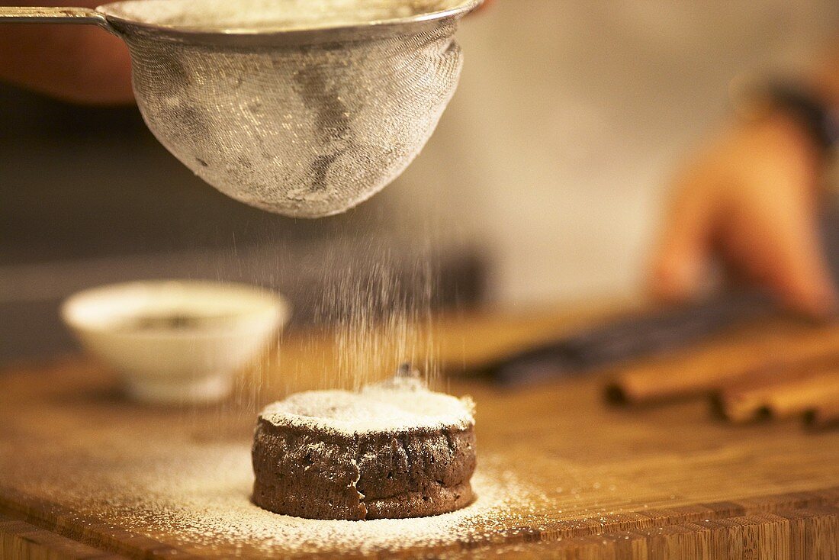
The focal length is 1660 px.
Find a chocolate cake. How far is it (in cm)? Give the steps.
Position in the image: (365, 453)
Endpoints: (252, 458), (474, 446)
Size in the image = sqrt((474 - 252)**2 + (458 - 446)**2) = 222 px
Actual size ~ 7.4 cm
Depth = focal length * actual size / size in the image = 1660 * 7.4 / 222 = 55.3 cm
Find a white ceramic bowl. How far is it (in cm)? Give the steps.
Position in the image: (175, 334)
Endpoints: (73, 331), (274, 336)
Size in the image = sqrt((274 - 73)**2 + (336 - 331)**2) = 201 px
Actual size ~ 8.6 cm
Depth = focal length * actual size / size in the image = 1660 * 8.6 / 201 = 71.0 cm
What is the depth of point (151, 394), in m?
0.707
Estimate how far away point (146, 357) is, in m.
0.691
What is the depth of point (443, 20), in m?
0.551
